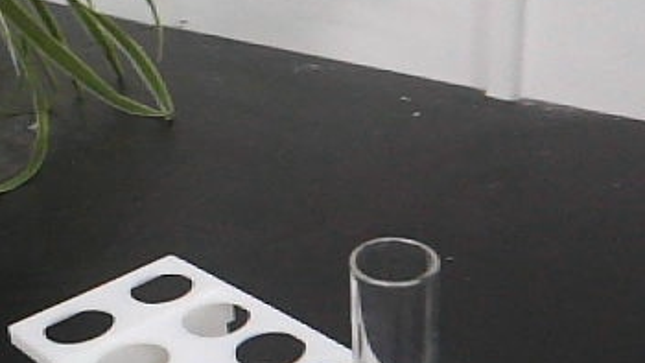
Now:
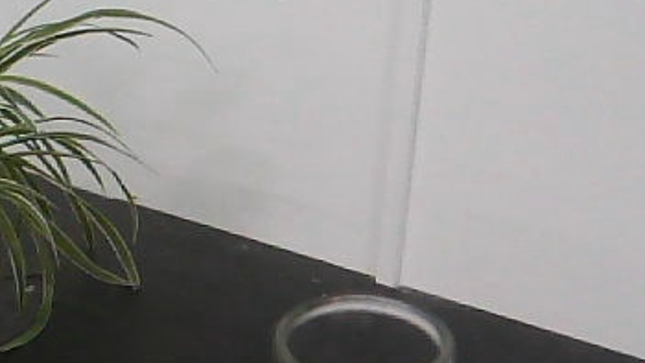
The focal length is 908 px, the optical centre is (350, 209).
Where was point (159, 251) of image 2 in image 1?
[204, 77]
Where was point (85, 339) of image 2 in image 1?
[91, 181]
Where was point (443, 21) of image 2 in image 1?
out of view
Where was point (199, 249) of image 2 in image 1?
[256, 72]
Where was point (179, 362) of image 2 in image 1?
[212, 203]
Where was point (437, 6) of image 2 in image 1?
out of view
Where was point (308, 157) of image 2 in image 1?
out of view
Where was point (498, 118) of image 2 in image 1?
out of view
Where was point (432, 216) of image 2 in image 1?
out of view
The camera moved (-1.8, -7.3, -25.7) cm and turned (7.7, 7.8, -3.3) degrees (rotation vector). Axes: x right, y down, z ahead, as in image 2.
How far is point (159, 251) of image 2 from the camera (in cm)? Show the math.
Same point in image 1: (204, 77)
Lens distortion: small
Corrected for the turn = (204, 77) rotated by (-7.7, -7.8, 3.3) degrees = (80, 186)
Shift in x = 80 - 159 = -79 px
Pixels from centre = 80 - 350 = -270 px
Depth = (focal length * move right - pixels from centre * move ahead) / shift = (908 * (-1.8) - (-270) * (-25.7)) / (-79) = (-1634.4 - 6939) / (-79) = -8573.4 / (-79) = 108.5 cm
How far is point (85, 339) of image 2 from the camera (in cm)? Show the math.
Same point in image 1: (91, 181)
Lens distortion: small
Corrected for the turn = (91, 181) rotated by (-7.7, -7.8, 3.3) degrees = (-52, 286)
Shift in x = -52 - 85 = -137 px
Pixels from centre = -52 - 350 = -402 px
Depth = (focal length * move right - pixels from centre * move ahead) / shift = (908 * (-1.8) - (-402) * (-25.7)) / (-137) = (-1634.4 - 10331.4) / (-137) = -11965.8 / (-137) = 87.3 cm
